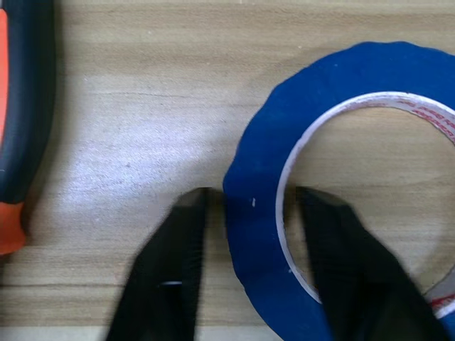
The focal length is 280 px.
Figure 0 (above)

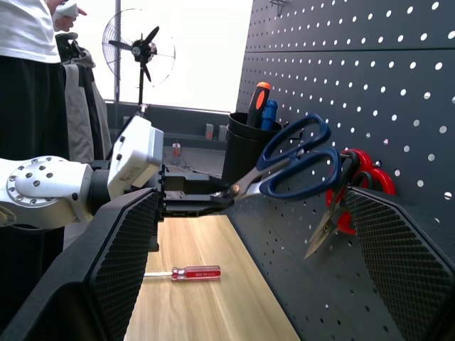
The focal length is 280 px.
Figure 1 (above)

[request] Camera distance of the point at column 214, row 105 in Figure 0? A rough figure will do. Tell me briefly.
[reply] Looks like 0.10 metres.
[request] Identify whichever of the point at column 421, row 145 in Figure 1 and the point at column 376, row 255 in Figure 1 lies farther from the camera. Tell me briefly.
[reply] That's the point at column 421, row 145 in Figure 1.
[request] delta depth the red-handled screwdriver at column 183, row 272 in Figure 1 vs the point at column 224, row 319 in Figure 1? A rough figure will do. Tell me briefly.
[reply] By about 0.07 metres.
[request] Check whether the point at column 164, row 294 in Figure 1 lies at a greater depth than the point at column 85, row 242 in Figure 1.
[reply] yep
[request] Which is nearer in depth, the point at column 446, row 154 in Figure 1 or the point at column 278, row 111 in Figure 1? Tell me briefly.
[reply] That would be the point at column 446, row 154 in Figure 1.
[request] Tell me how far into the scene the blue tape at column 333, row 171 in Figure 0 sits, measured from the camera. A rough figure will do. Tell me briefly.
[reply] I'd say 0.11 metres.
